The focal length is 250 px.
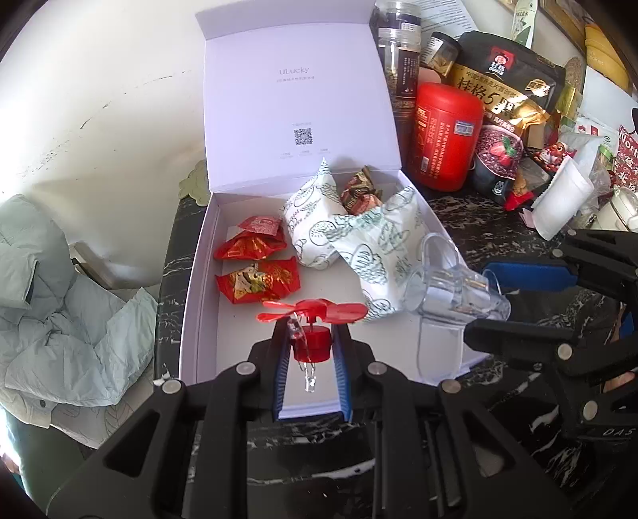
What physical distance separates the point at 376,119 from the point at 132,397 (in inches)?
27.50

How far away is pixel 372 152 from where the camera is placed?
25.9 cm

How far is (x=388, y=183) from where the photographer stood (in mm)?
278

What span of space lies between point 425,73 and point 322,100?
201mm

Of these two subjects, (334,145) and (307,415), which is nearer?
(307,415)

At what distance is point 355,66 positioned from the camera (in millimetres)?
233

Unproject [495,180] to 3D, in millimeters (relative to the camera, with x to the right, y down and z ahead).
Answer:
(295, -120, 296)

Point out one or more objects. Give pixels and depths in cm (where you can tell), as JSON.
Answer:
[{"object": "open lilac box", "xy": [195, 287], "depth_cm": 18.3}, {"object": "dark oatmeal bag", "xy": [506, 100]}, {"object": "brown wrapped sweet", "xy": [359, 191], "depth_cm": 23.5}, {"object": "small red propeller toy", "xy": [310, 322], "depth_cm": 10.4}, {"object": "red canister", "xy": [442, 135], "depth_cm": 26.2}]

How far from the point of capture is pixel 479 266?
240 millimetres

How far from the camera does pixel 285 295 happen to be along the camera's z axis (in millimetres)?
219

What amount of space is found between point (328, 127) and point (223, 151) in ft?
0.40

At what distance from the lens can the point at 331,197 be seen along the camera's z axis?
21.7 centimetres

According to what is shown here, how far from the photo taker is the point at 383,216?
0.18m

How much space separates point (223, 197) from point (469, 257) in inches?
11.71

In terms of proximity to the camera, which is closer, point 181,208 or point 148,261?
point 181,208

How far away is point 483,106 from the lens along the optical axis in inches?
9.01

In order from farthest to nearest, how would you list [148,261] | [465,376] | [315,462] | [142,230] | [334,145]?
1. [148,261]
2. [142,230]
3. [334,145]
4. [465,376]
5. [315,462]

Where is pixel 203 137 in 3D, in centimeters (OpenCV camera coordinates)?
(-20.7, -22.7, 39.8)
